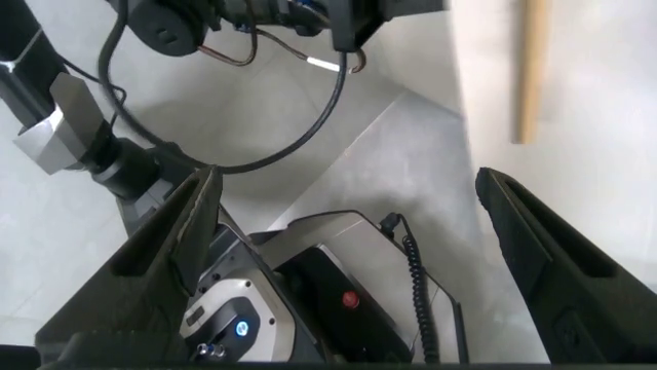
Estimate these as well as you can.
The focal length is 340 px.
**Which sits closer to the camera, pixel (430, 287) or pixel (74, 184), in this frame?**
Pixel (430, 287)

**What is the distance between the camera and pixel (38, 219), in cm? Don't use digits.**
Sixty-eight centimetres

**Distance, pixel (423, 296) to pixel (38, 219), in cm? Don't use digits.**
Seventy-seven centimetres

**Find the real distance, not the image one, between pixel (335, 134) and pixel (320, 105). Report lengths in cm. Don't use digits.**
Eleven centimetres

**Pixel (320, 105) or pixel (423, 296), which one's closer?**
Pixel (423, 296)

